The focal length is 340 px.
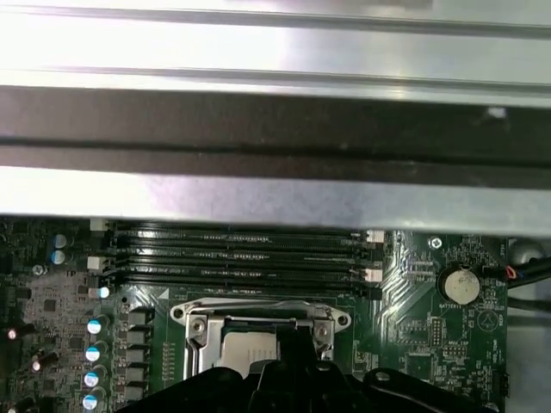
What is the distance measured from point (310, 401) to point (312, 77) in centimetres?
19.6

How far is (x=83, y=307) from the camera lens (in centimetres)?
19.5

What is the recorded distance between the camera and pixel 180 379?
19.3 cm

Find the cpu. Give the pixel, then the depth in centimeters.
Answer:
(249, 346), 18.7 centimeters

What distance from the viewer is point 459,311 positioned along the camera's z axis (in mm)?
196

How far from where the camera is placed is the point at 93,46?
0.736 feet

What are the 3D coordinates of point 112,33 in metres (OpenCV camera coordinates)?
(-0.107, -0.118, 0.224)

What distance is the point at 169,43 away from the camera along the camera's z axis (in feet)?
0.742

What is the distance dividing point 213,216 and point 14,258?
207mm

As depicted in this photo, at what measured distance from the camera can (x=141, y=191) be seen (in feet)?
0.159

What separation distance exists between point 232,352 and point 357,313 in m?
0.074

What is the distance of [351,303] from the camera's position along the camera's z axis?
0.196m

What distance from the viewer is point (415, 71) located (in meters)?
0.229

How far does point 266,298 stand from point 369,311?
2.36 inches

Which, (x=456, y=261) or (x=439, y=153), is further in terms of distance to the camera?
(x=456, y=261)

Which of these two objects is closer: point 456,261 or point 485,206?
point 485,206

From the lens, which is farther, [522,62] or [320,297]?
[522,62]

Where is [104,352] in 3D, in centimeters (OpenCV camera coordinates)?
(-9.6, 8.1, 19.3)
